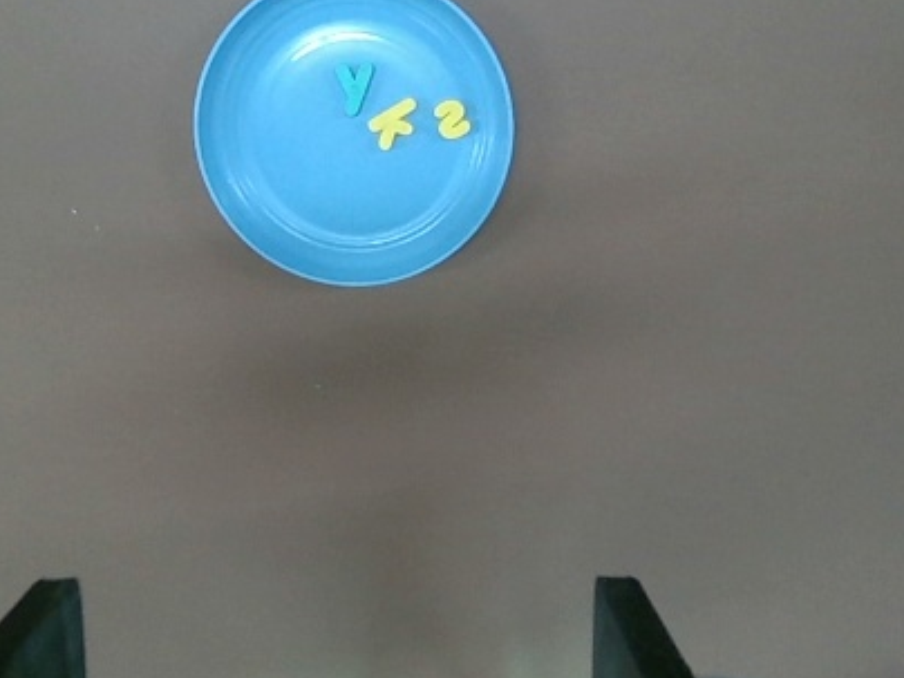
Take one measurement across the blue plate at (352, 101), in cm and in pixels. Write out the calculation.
Actual span ~ 19.6 cm
Edges: (195, 126), (511, 126)
Span in pixels = 511 - 195 = 316 px
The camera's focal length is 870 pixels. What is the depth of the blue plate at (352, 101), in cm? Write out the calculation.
Distance from the camera = focal length * actual span / span in pixels = 870 * 19.6 / 316 = 54.0 cm
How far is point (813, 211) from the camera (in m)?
0.575
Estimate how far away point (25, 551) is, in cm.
64.8
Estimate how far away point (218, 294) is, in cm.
59.1
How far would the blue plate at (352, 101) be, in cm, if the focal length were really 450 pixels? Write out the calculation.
Distance from the camera = focal length * actual span / span in pixels = 450 * 19.6 / 316 = 27.9 cm
